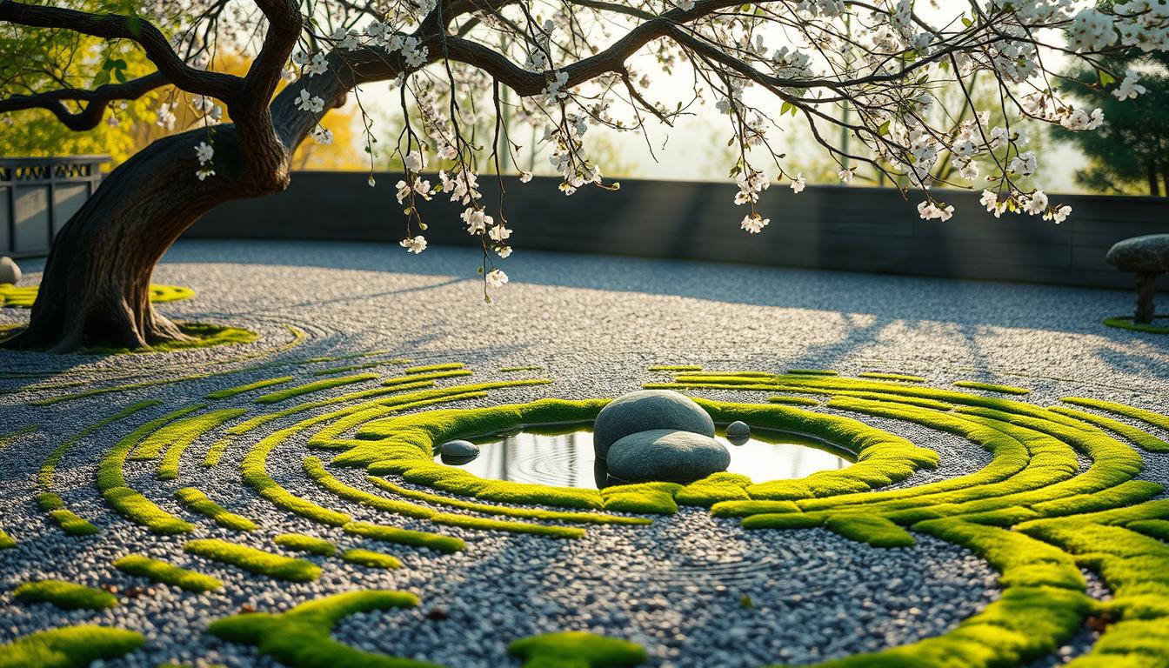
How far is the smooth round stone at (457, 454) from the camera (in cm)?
843.0
